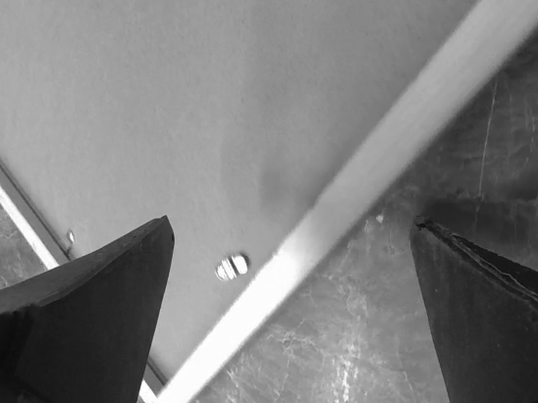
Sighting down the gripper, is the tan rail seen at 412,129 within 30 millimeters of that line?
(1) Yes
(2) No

2

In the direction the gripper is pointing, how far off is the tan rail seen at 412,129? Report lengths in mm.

23 millimeters

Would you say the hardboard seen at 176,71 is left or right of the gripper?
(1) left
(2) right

1

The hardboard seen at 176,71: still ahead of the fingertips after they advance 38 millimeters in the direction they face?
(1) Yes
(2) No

1

